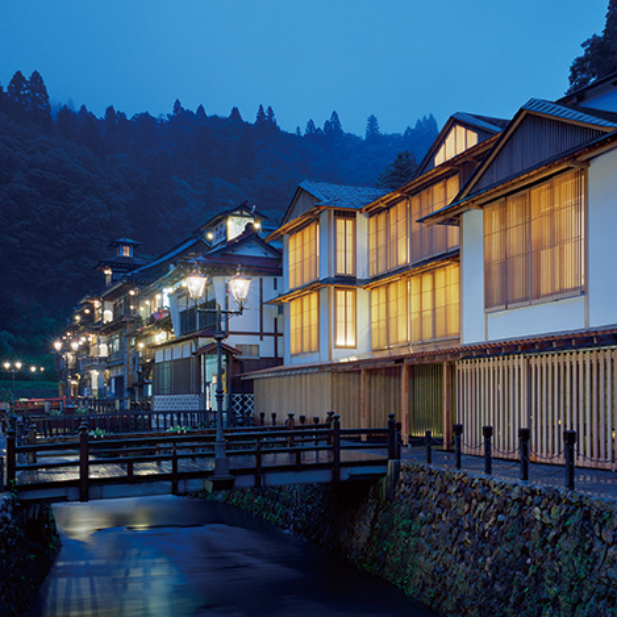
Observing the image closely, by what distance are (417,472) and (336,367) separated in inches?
442

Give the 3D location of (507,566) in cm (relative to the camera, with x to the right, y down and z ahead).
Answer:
(366, 474, 1361)

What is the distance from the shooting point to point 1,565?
1464 cm

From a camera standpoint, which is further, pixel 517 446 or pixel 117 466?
pixel 117 466

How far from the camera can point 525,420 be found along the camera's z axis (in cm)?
1880

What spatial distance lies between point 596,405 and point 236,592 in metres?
9.87

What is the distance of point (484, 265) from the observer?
22.9m

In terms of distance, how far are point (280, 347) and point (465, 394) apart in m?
24.0

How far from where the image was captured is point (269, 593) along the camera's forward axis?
732 inches

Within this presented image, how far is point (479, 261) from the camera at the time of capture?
23.3m

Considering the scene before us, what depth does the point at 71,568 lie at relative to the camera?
852 inches

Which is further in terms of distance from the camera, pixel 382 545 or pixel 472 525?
pixel 382 545

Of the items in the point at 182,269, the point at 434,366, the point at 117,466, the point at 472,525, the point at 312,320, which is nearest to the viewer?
the point at 472,525

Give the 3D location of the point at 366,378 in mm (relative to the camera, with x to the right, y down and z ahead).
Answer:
(2275, 2699, 28819)

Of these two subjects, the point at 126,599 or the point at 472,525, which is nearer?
the point at 472,525

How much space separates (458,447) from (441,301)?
1242 centimetres

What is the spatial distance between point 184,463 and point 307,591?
24.6ft

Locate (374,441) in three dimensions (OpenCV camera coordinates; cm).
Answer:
(238, 475, 2664)

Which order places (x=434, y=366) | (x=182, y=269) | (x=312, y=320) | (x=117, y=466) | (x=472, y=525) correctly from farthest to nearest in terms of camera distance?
(x=182, y=269), (x=312, y=320), (x=434, y=366), (x=117, y=466), (x=472, y=525)

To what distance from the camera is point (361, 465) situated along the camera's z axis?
64.0 ft

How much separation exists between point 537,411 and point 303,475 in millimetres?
6108

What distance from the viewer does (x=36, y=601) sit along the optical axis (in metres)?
17.9

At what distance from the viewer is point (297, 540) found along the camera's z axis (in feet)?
80.9
